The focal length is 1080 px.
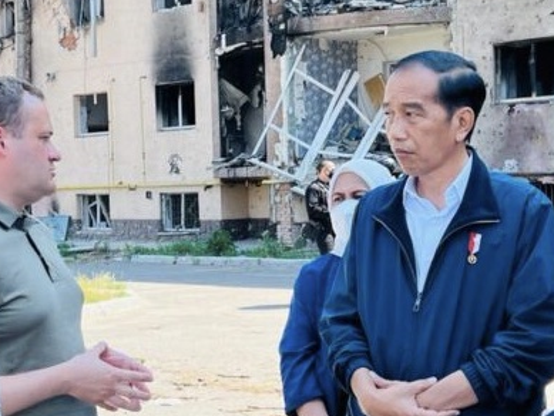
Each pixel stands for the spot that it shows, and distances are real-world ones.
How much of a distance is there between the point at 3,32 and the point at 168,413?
26.6 metres

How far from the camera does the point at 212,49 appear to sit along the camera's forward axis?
27450 mm

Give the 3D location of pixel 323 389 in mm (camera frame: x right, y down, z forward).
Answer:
(163, 629, 3737)

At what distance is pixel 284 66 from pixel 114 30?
6313mm

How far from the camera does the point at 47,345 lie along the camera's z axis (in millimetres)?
3055

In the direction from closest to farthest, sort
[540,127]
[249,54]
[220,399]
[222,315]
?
[220,399], [222,315], [540,127], [249,54]

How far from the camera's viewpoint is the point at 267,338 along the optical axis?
38.7 ft

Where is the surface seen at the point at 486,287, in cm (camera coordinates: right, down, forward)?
(62, 23, 319)

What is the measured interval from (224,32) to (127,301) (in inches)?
523

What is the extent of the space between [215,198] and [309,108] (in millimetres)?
3645

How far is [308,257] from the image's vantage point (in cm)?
2252

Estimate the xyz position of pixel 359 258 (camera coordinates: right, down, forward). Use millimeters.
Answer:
(263, 161, 3441)

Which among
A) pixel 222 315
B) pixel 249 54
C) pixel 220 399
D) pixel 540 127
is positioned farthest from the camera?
pixel 249 54

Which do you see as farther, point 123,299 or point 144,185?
point 144,185

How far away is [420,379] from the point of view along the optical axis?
316cm

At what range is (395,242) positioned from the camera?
11.0 feet

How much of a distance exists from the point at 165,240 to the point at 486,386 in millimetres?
25993

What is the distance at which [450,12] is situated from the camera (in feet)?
75.4

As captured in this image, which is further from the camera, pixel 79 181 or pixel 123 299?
pixel 79 181

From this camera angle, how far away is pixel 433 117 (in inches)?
134

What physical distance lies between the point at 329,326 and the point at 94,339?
9506mm

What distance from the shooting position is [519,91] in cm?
2263

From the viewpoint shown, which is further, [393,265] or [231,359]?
[231,359]
